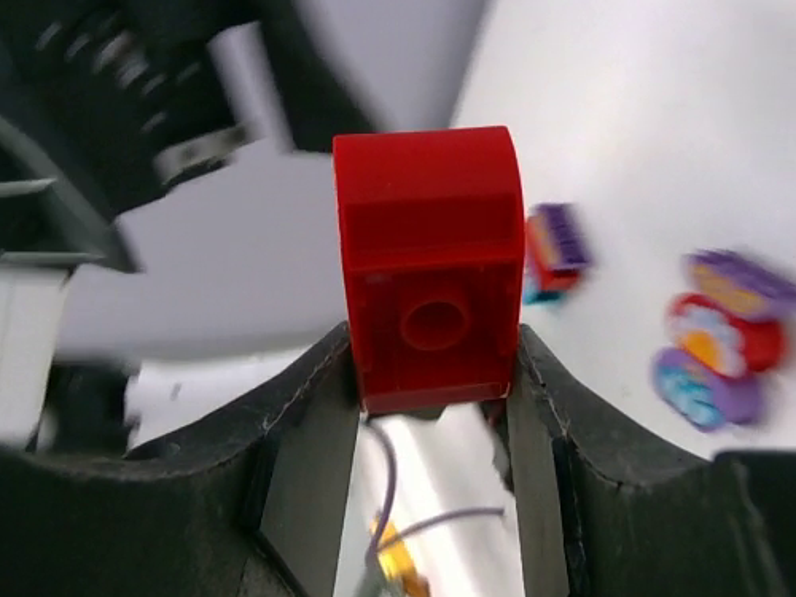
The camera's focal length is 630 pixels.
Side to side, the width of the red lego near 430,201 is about 3 centimetres.
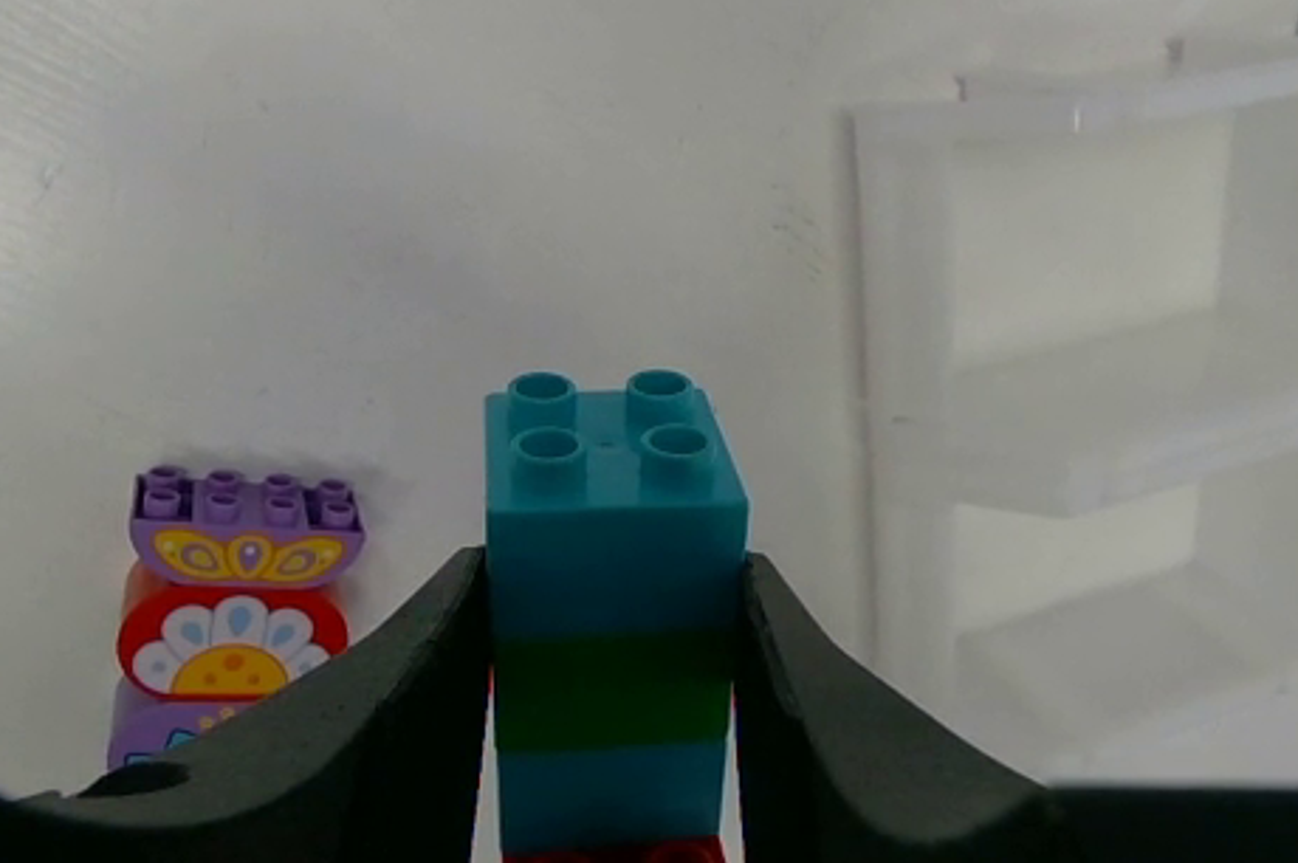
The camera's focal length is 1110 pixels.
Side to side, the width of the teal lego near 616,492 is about 3 centimetres.
